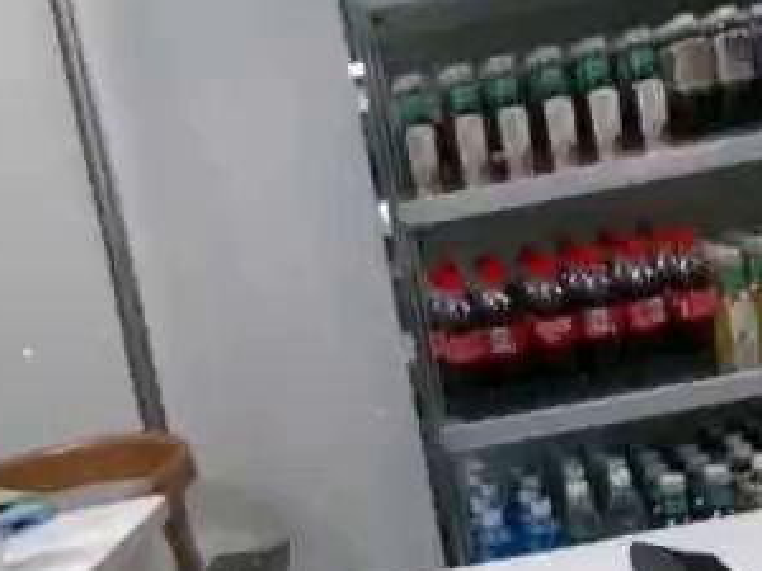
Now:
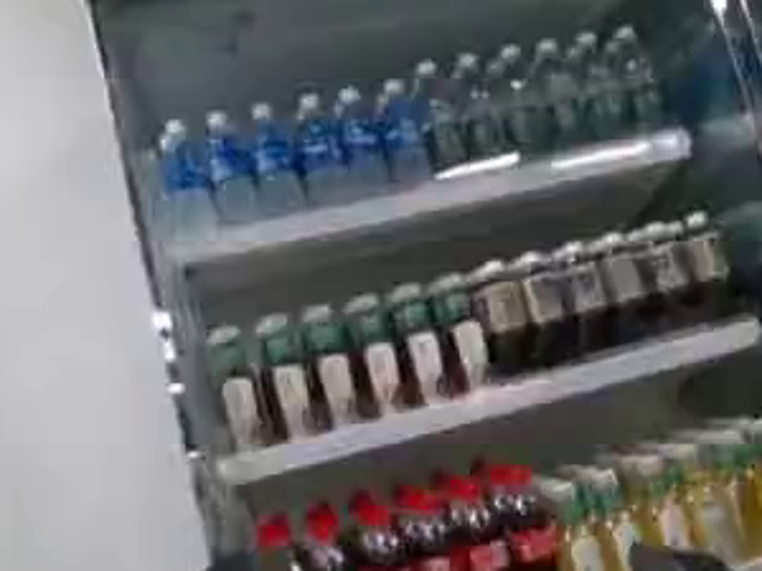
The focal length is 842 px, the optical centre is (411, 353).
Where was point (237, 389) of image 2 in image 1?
[419, 136]
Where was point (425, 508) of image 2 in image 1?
[589, 263]
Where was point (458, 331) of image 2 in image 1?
[640, 87]
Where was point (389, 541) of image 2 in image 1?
[553, 290]
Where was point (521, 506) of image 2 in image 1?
[685, 267]
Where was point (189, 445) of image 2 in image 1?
[376, 183]
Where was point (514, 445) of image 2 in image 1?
[689, 206]
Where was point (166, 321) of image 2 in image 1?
[360, 70]
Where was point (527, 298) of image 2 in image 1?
[716, 55]
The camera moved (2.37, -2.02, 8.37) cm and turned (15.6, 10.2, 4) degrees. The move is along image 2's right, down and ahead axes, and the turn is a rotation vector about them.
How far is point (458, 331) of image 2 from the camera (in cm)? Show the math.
In image 1: (640, 87)
Lens distortion: small
Without the rotation = (640, 87) rotated by (-15.6, -10.2, -4) degrees = (467, 320)
Disparity in y = 320 - 331 = -11 px
Pixels from centre = 320 - 353 = -33 px
Depth = (focal length * move down - pixels from centre * move ahead) / disparity = (842 * (-2.02) - (-33) * 8.37) / (-11) = (-1700.84 - (-276.21)) / (-11) = -1424.63 / (-11) = 129.5 cm
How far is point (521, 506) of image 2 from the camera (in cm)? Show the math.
In image 1: (685, 267)
Lens distortion: small
Without the rotation = (685, 267) rotated by (-15.6, -10.2, -4) degrees = (529, 484)
Disparity in y = 484 - 506 = -22 px
Pixels from centre = 484 - 353 = 131 px
Depth = (focal length * move down - pixels from centre * move ahead) / disparity = (842 * (-2.02) - 131 * 8.37) / (-22) = (-1700.84 - 1096.47) / (-22) = -2797.31 / (-22) = 127.2 cm
